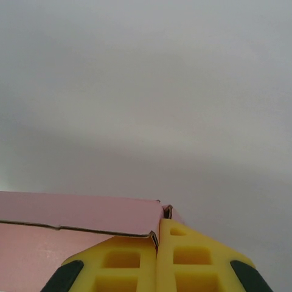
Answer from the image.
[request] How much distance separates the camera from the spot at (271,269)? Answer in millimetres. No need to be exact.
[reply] 169 mm
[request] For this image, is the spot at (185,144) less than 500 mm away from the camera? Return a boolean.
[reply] True
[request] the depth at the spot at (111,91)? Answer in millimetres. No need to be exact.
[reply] 273 mm
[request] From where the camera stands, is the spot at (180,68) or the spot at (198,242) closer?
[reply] The spot at (198,242)
